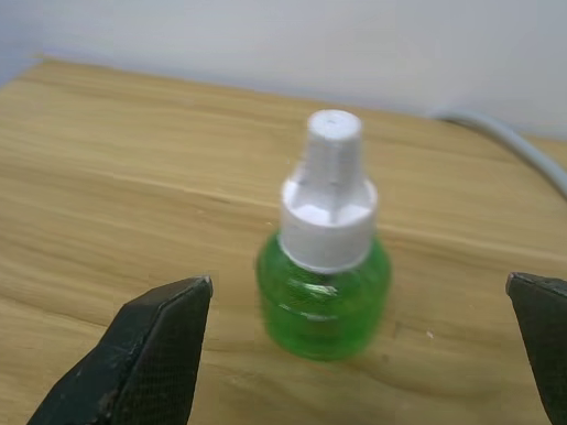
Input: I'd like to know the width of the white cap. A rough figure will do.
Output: 1 in
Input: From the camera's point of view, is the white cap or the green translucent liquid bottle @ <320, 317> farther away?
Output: the green translucent liquid bottle
